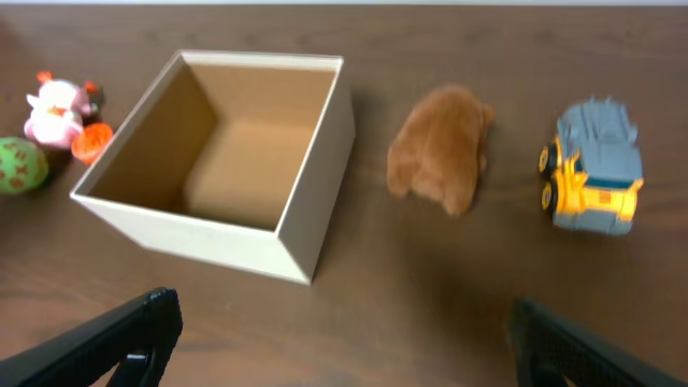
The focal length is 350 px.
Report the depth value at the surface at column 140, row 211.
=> 263 millimeters.
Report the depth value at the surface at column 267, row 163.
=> 400 millimeters.
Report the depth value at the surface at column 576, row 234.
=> 307 millimeters.
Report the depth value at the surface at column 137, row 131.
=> 332 millimeters.
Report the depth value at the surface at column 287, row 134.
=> 420 millimeters.
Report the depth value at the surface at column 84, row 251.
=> 372 millimeters.
